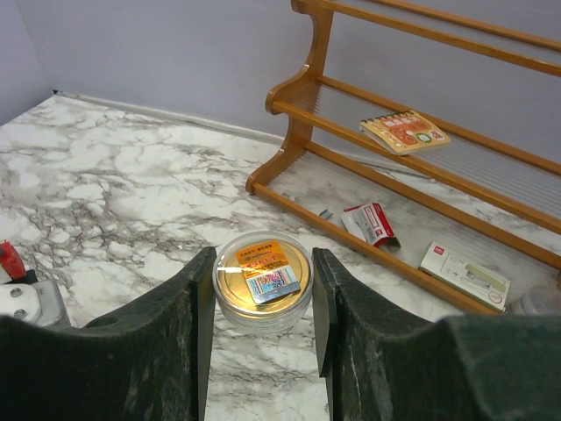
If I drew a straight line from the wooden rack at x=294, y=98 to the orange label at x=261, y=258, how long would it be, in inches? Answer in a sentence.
The 3D distance between the wooden rack at x=294, y=98 and the orange label at x=261, y=258 comes to 17.3 inches.
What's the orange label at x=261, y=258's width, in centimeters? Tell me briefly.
The width of the orange label at x=261, y=258 is 1.8 centimeters.
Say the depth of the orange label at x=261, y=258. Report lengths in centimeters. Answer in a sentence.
In this image, the depth of the orange label at x=261, y=258 is roughly 13.9 centimeters.
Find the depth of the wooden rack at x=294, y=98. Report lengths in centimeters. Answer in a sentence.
Relative to the camera, the wooden rack at x=294, y=98 sits at a depth of 53.2 centimeters.
